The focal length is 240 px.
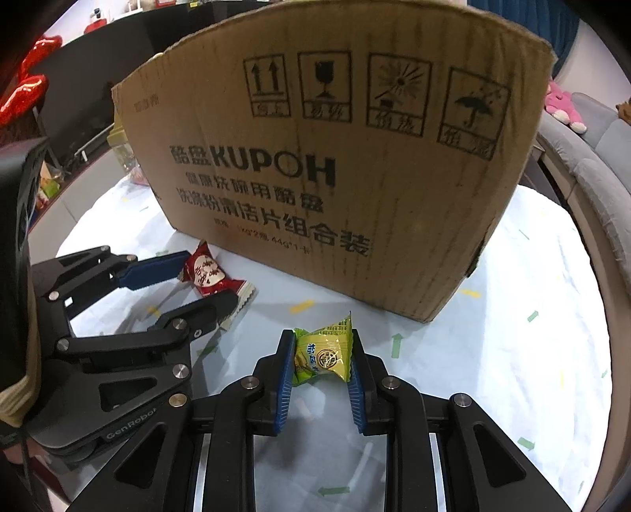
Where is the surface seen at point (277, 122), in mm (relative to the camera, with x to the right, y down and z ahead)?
(-15, -52, 73)

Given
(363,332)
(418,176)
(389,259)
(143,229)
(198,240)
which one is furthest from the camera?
(143,229)

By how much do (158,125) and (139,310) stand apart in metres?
0.14

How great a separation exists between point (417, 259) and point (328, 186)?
4.7 cm

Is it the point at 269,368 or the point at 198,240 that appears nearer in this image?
the point at 269,368

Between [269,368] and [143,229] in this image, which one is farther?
[143,229]

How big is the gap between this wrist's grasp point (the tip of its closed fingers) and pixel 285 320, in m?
0.03

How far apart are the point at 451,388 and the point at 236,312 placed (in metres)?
0.14

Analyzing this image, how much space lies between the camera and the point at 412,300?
12.0 cm

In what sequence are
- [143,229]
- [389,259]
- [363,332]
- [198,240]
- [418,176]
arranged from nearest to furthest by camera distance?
1. [418,176]
2. [389,259]
3. [363,332]
4. [198,240]
5. [143,229]

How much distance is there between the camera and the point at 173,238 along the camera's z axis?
0.651ft

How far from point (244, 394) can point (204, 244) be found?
4.84 inches

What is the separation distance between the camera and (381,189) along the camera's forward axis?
7.8 cm

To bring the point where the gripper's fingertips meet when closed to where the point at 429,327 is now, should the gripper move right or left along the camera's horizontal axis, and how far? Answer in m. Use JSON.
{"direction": "right", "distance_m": 0.066}

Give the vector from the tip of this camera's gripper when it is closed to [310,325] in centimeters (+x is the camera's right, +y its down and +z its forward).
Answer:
(-0.6, -0.4, 1.4)

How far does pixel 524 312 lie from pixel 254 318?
194 millimetres

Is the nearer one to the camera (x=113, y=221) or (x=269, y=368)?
(x=269, y=368)

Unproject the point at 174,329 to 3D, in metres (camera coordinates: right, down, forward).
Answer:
(-0.067, 0.027, 0.096)

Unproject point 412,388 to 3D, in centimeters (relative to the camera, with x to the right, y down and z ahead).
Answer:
(3.2, 4.0, 7.1)

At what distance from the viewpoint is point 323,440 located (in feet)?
0.34

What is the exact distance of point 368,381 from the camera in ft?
0.25

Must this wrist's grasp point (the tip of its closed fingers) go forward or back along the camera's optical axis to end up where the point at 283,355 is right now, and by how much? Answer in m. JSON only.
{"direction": "back", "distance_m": 0.036}

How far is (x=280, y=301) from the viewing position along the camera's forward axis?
154mm

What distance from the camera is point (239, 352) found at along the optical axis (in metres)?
0.13

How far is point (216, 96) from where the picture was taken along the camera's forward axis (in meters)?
0.07

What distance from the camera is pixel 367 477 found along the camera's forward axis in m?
0.09

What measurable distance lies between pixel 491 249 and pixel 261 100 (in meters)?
0.20
